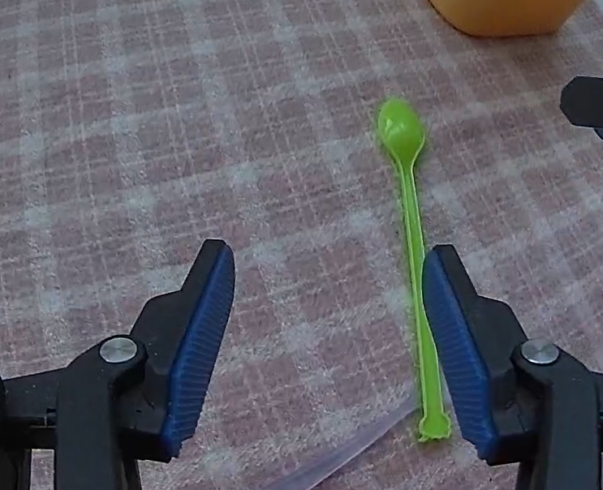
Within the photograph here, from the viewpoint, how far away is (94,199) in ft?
0.697

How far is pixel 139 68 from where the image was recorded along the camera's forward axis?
0.239 metres

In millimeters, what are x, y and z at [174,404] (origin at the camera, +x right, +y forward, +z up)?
(-22, 82, -28)

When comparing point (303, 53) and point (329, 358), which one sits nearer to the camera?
point (329, 358)

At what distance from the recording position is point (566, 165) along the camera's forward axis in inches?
10.69

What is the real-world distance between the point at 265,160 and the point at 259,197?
2.0 centimetres

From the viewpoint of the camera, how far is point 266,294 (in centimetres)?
21.4

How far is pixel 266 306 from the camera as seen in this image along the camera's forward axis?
21.2 cm

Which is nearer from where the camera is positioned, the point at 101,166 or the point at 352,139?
the point at 101,166

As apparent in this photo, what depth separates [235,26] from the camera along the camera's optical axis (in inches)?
10.28

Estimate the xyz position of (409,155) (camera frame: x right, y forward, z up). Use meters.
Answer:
(0.054, 0.245, 0.044)

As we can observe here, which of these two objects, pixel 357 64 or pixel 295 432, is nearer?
pixel 295 432

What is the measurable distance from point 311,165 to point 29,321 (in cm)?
15.0

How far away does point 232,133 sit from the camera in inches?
9.32

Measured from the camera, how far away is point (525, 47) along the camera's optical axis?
303mm

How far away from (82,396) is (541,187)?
0.852ft

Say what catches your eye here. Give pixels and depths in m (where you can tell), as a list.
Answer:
- clear plastic spoon (314, 473)
- pink checked cloth (62, 104): 0.224 m
- bright green plastic spoon (413, 234): 0.231 m

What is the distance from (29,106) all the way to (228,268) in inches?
6.62
